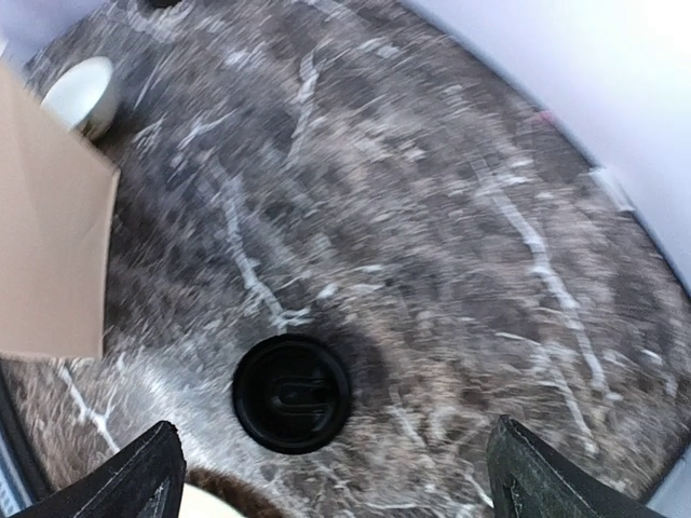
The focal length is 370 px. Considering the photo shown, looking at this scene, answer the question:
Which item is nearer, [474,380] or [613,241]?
[474,380]

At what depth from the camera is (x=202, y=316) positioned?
32.3 centimetres

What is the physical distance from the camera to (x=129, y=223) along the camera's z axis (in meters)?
0.354

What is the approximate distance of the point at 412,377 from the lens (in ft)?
0.985

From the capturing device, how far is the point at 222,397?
0.988 ft

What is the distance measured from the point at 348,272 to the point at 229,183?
0.152 m

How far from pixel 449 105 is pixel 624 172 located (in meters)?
0.229

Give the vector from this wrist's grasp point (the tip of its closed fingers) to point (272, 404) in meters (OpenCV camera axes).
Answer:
(-0.048, 0.058, 0.170)

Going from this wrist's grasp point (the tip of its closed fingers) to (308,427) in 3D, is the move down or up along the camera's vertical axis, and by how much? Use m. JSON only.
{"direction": "down", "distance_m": 0.075}

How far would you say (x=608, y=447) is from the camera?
0.266m

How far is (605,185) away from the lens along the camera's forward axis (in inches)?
13.68

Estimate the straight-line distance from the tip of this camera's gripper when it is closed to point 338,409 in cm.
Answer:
17.2

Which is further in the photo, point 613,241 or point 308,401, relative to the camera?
point 613,241

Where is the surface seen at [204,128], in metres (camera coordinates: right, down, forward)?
(-0.148, -0.148, 0.384)

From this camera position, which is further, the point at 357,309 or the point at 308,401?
the point at 357,309

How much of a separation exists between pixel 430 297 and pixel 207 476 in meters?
0.259

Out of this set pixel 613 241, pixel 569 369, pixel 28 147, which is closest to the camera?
pixel 28 147

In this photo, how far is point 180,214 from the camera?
35.4 cm

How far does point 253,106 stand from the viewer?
1.277 feet

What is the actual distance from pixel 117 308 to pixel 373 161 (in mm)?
299

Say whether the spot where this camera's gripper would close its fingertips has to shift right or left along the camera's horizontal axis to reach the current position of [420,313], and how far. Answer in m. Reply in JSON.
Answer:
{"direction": "right", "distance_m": 0.074}

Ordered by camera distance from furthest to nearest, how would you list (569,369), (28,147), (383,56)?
(383,56), (569,369), (28,147)

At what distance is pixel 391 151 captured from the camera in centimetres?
36.4

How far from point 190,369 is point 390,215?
0.234 metres

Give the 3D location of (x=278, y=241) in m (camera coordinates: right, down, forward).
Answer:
(-0.053, -0.017, 0.340)

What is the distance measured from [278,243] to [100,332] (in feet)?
0.674

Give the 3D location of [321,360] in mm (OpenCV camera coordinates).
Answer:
(-11, 76, 272)
